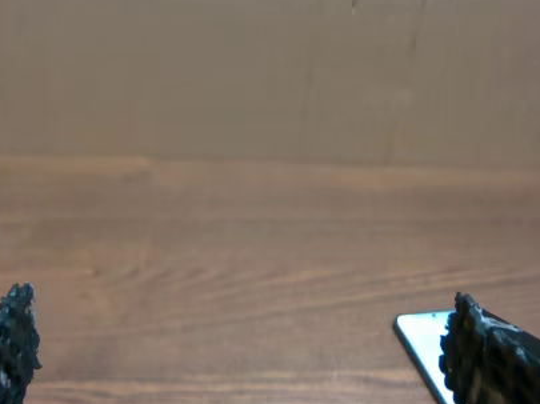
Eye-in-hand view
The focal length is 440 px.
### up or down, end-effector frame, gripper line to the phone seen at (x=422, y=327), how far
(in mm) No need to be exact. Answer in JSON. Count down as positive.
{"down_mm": 208}

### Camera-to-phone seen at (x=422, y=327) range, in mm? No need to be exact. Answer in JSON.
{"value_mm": 364}

